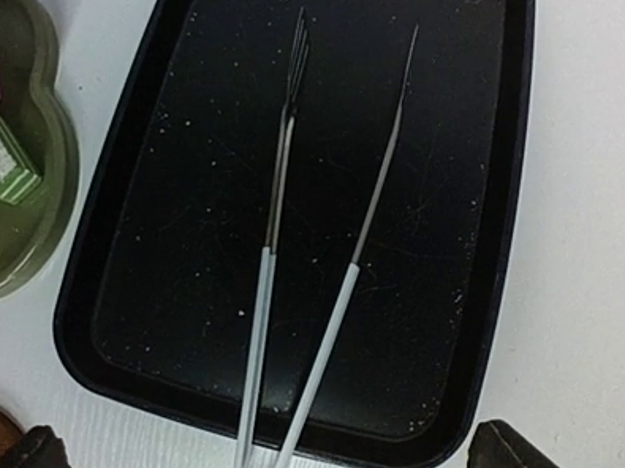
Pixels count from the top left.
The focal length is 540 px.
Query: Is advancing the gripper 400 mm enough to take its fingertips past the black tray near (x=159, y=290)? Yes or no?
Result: yes
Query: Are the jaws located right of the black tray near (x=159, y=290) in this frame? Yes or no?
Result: yes
